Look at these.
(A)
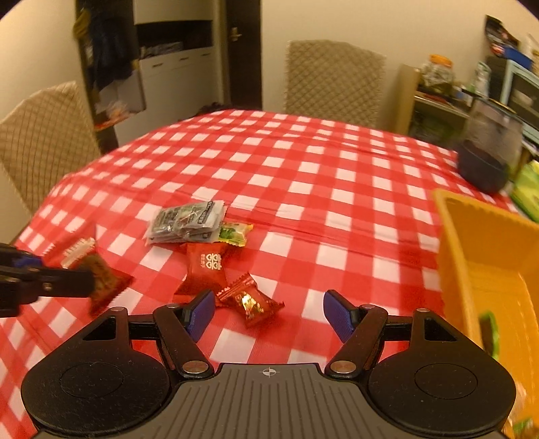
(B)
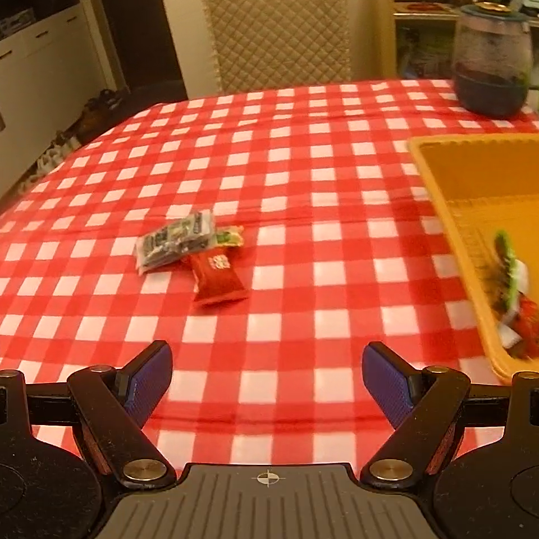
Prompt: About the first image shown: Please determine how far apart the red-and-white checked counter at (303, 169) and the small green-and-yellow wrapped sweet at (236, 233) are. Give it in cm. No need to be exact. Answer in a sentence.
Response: The vector from the red-and-white checked counter at (303, 169) to the small green-and-yellow wrapped sweet at (236, 233) has a length of 17 cm.

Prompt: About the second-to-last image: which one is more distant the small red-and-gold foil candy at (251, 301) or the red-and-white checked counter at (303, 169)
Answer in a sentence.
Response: Seen from the camera, of the small red-and-gold foil candy at (251, 301) and the red-and-white checked counter at (303, 169) the further one is the red-and-white checked counter.

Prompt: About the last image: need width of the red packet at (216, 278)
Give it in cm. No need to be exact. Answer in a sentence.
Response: The red packet at (216, 278) is roughly 4 cm across.

